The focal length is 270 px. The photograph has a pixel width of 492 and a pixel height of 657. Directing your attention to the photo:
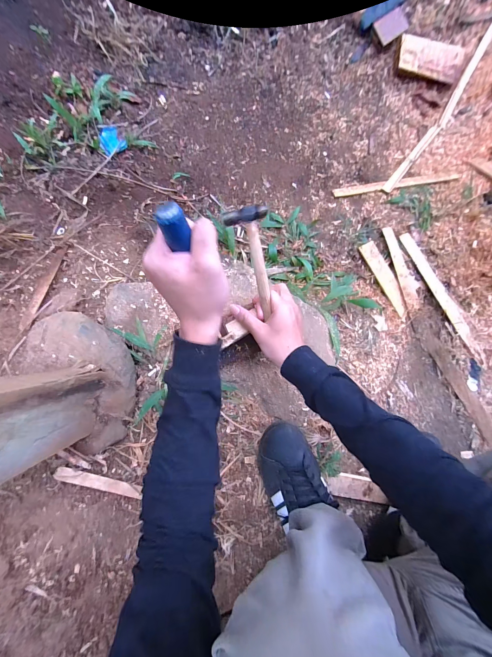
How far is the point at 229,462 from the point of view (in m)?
0.499

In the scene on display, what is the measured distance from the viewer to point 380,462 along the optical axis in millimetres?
291

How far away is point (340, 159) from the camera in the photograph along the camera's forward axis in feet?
2.777

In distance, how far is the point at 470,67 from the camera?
3.097ft

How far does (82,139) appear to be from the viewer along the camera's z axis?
2.292 feet

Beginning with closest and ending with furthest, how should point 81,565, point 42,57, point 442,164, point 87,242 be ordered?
1. point 81,565
2. point 87,242
3. point 42,57
4. point 442,164

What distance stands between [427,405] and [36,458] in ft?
2.501

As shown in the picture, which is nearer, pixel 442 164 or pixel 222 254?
pixel 222 254

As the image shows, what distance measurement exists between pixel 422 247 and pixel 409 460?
69.4 centimetres

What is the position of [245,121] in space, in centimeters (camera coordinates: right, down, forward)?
(-0.1, -64.2, 83.6)

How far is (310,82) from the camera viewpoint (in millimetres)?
907

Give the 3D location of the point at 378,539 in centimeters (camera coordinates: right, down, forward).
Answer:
(26.0, 41.3, 52.8)

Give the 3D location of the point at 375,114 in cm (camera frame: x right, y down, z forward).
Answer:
(43.5, -71.9, 90.3)

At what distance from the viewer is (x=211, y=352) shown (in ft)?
0.950

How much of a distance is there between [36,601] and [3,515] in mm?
143

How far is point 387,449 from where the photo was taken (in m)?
0.284

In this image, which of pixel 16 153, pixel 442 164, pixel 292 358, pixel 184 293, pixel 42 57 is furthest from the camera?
pixel 442 164

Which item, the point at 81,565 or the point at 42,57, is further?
the point at 42,57

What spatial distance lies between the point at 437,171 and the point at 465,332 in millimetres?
543

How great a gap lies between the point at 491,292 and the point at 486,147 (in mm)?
557

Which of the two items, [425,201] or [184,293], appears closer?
[184,293]

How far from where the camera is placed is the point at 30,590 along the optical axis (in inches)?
15.79

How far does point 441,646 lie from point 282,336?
38.1 cm
